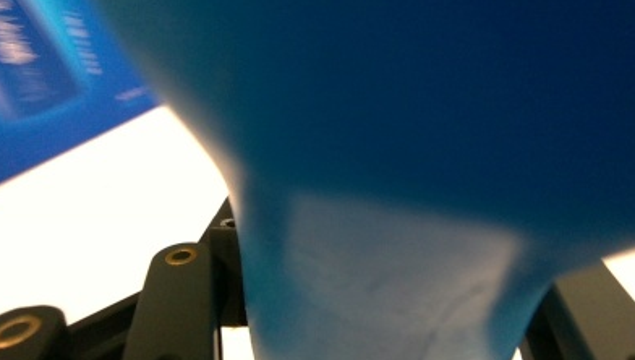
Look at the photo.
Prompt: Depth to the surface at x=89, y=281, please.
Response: In camera coordinates, the surface at x=89, y=281 has a depth of 23.0 cm.

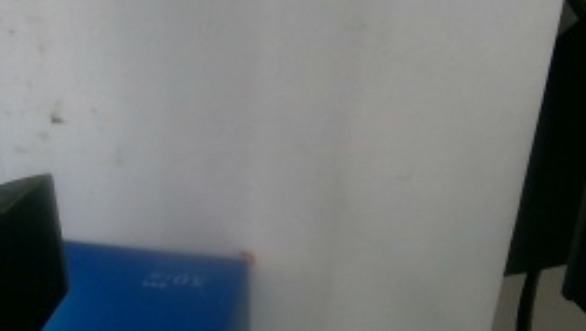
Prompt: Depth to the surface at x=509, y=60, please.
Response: In camera coordinates, the surface at x=509, y=60 has a depth of 25.2 cm.

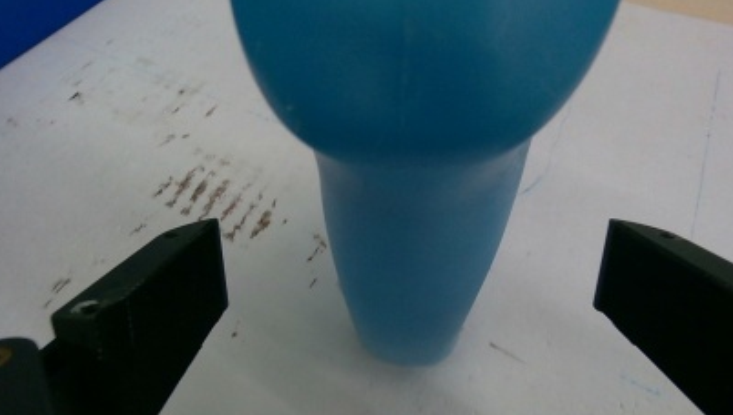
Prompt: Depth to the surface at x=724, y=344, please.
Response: In camera coordinates, the surface at x=724, y=344 has a depth of 6.5 cm.

